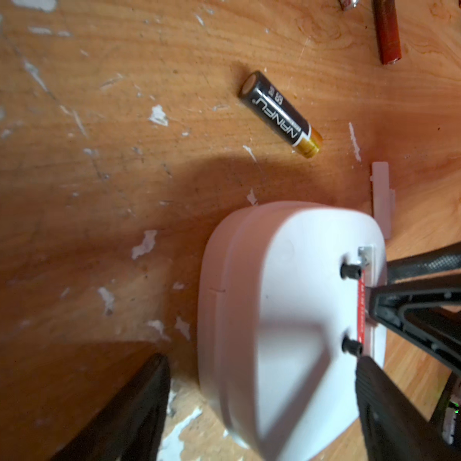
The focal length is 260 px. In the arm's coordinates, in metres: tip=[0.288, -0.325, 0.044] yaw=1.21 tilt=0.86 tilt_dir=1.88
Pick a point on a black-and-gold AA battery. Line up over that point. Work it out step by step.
Black-and-gold AA battery: pixel (260, 95)
Where the gripper would land: (264, 369)
Error right in the image ≈ 0.009 m
Error up in the image ≈ 0.103 m
Image right, in the arm's axes = (cos(yaw), sin(yaw)) = (cos(1.21), sin(1.21)) = (0.353, 0.936)
Image up, in the arm's axes = (-sin(yaw), cos(yaw)) = (-0.936, 0.353)
Move = error right * image right + error up * image up = 0.009 * (0.353, 0.936) + 0.103 * (-0.936, 0.353) = (-0.093, 0.045) m
Target = tip + move = (0.288, -0.325) + (-0.093, 0.045) = (0.195, -0.280) m
Length of the move = sqrt((-0.093)^2 + 0.045^2) = 0.103 m
Already lined up (within 0.02 m)? 0.103 >= 0.02, so no
